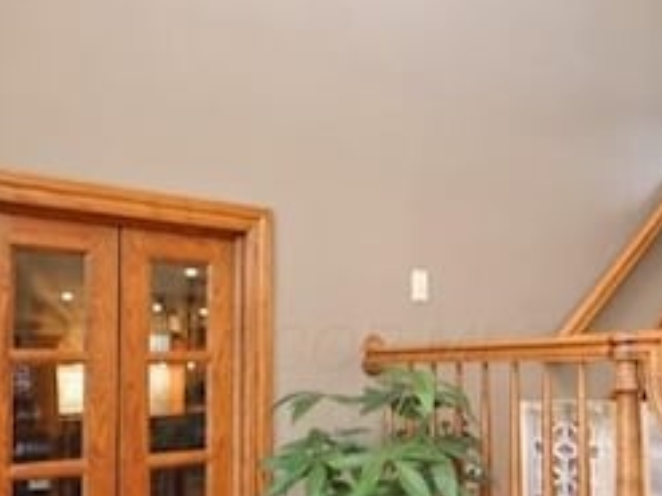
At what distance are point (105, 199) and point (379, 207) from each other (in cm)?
106

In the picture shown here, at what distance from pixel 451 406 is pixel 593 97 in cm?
218

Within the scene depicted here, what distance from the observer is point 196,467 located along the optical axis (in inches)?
98.7

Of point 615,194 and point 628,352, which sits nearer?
point 628,352

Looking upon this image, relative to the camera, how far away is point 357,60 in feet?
9.92

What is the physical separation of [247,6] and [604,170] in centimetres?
203

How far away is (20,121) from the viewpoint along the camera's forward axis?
229 centimetres

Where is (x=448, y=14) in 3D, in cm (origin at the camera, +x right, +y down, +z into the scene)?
(53, -99, 334)

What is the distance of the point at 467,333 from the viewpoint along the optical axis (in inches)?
123

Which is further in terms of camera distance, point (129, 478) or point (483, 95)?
point (483, 95)

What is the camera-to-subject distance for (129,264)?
2.48m

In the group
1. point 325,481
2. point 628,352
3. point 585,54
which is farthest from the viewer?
point 585,54

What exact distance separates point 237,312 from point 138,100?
77cm

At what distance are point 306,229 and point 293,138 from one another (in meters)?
0.34

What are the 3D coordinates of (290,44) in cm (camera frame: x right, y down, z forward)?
(-13, -73, 286)

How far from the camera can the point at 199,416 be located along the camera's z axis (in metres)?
2.54

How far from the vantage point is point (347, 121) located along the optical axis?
2940 millimetres

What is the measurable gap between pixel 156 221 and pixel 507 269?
5.29ft

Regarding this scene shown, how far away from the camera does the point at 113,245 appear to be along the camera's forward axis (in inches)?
96.9

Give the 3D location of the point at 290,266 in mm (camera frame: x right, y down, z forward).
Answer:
(-136, 84, 2698)

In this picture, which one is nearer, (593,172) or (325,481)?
(325,481)

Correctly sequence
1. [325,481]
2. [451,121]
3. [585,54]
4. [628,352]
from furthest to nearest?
[585,54], [451,121], [325,481], [628,352]

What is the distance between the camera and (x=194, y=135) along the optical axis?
2592 mm
